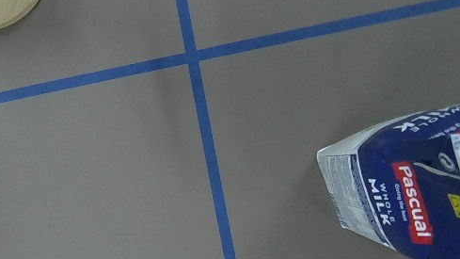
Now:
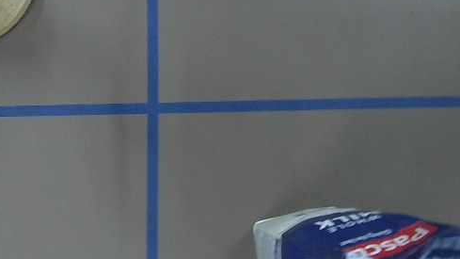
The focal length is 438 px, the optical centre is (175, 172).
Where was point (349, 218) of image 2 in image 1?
[429, 115]
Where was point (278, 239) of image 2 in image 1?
[354, 154]
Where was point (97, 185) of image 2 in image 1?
[151, 143]
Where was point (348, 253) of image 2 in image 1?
[452, 136]
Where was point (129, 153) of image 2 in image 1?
[177, 106]
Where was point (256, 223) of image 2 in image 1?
[319, 152]
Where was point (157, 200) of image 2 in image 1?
[214, 147]
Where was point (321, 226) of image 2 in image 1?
[402, 128]
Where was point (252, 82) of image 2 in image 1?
[289, 10]
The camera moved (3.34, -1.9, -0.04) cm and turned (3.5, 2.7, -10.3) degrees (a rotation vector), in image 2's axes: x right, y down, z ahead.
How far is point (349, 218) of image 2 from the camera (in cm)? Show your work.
In image 1: (429, 115)
Lens distortion: small
Corrected for the turn = (429, 115) rotated by (-3.5, -2.7, 10.3) degrees = (405, 186)
Disparity in x = 405 - 349 = 56 px
Pixels from centre = 405 - 175 = 230 px
Depth = (focal length · move right - pixels from centre · move ahead) / disparity = (438 · 3.34 - 230 · (-0.04)) / 56 = (1462.92 - (-9.2)) / 56 = 1472.12 / 56 = 26.3 cm
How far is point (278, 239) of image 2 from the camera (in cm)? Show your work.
In image 1: (354, 154)
Lens distortion: small
Corrected for the turn = (354, 154) rotated by (-3.5, -2.7, 10.3) degrees = (329, 211)
Disparity in x = 329 - 278 = 51 px
Pixels from centre = 329 - 175 = 154 px
Depth = (focal length · move right - pixels from centre · move ahead) / disparity = (438 · 3.34 - 154 · (-0.04)) / 51 = (1462.92 - (-6.16)) / 51 = 1469.08 / 51 = 28.8 cm
